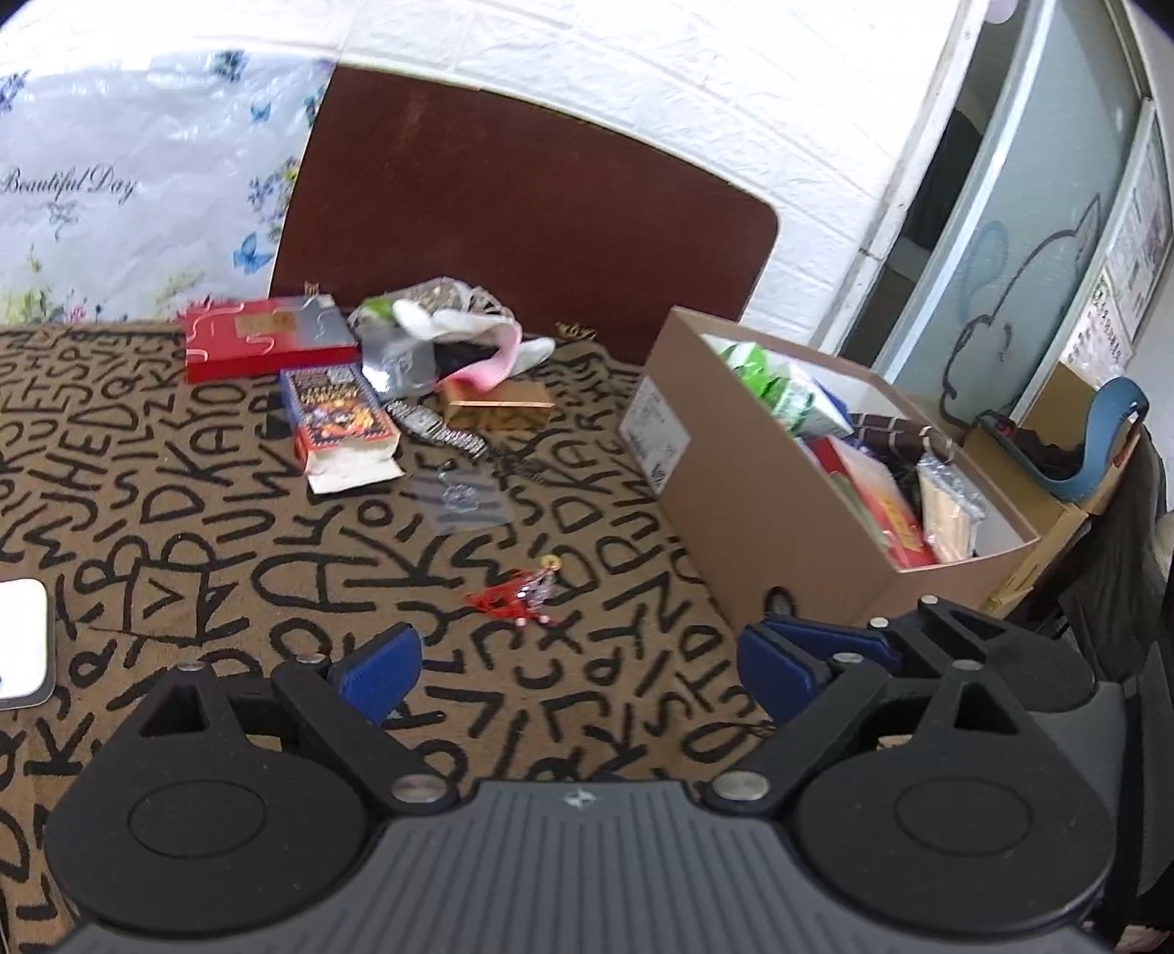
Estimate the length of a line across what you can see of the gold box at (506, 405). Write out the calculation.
Actual size ≈ 8.3 cm
Opposite edges: (442, 405), (553, 405)
Size in pixels = 553 - 442 = 111 px
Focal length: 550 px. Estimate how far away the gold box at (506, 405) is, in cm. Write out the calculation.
Distance from the camera = focal length * actual size / size in pixels = 550 * 8.3 / 111 = 41.1 cm
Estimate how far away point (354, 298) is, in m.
0.452
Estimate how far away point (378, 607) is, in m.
0.256
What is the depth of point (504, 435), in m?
0.404
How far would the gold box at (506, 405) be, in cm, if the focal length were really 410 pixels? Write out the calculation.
Distance from the camera = focal length * actual size / size in pixels = 410 * 8.3 / 111 = 30.7 cm
